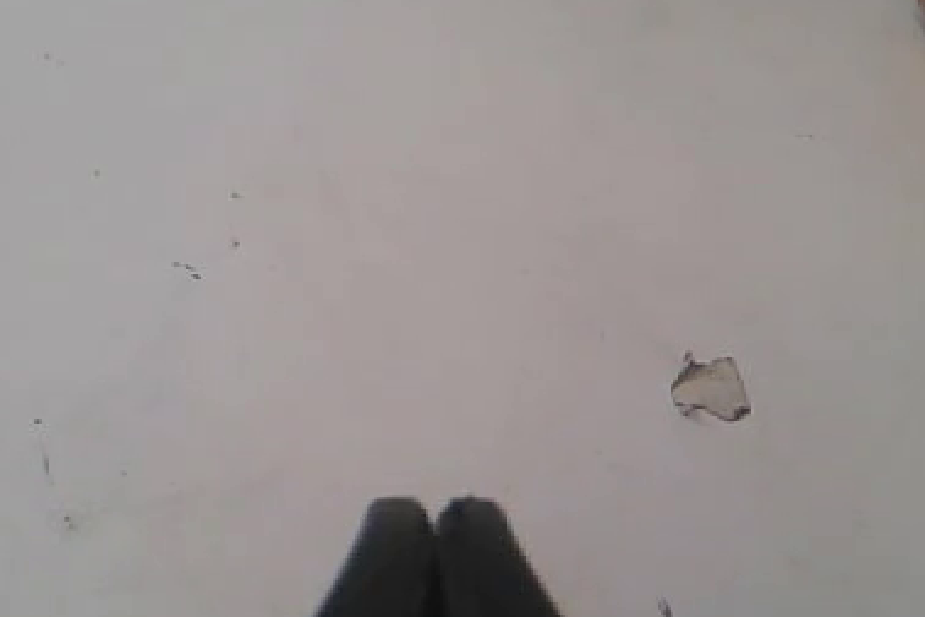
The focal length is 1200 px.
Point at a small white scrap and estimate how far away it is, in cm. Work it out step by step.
Position in the image: (710, 388)
Opposite edges: (674, 382), (744, 391)
Size in the image = √((744 − 674)² + (391 − 382)²) = 71 px
Real size ≈ 1.9 cm
Depth = focal length × real size / size in the image = 1200 × 1.9 / 71 = 32.1 cm
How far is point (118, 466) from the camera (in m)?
0.27
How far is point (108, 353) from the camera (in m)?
0.30
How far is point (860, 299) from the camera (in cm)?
34.7
